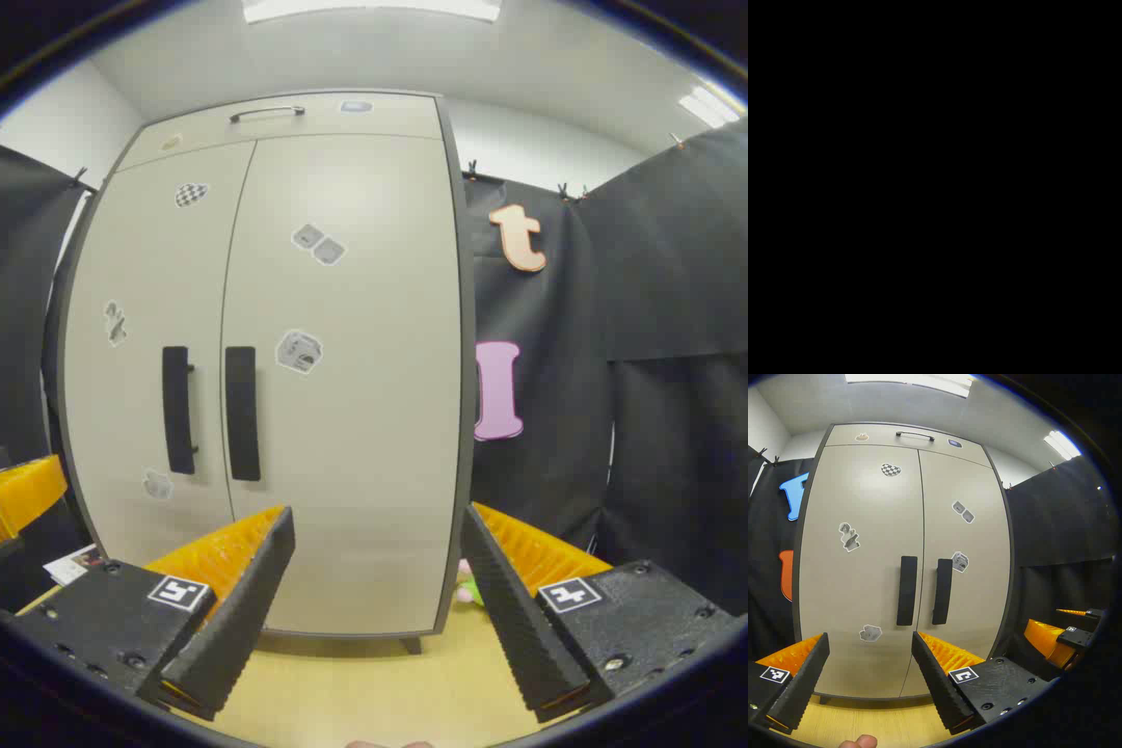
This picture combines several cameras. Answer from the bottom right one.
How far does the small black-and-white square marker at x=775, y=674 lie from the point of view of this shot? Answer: 3.4 centimeters from the camera.
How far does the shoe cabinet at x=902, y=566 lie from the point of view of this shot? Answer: 27.5 centimeters from the camera.
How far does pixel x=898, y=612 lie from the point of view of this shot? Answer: 27.2 centimeters from the camera.
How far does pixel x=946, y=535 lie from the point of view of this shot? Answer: 34.4 centimeters from the camera.
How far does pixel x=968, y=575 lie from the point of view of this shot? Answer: 36.4 centimeters from the camera.
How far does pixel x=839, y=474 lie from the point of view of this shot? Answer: 26.4 centimeters from the camera.
